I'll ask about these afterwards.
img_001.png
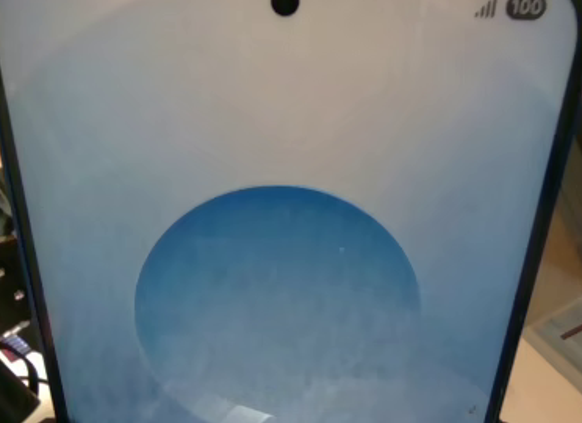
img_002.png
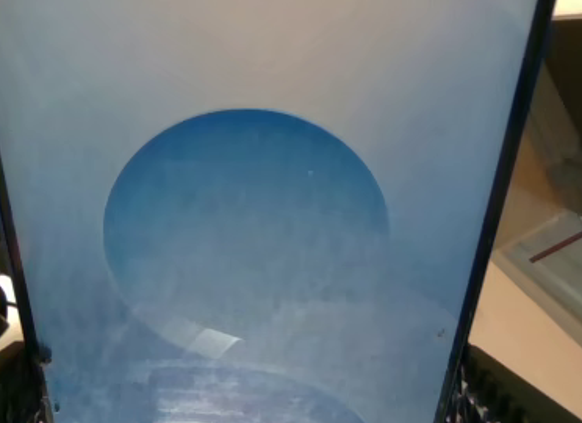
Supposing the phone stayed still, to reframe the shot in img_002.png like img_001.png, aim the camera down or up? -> Up
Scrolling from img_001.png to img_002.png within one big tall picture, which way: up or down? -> Down
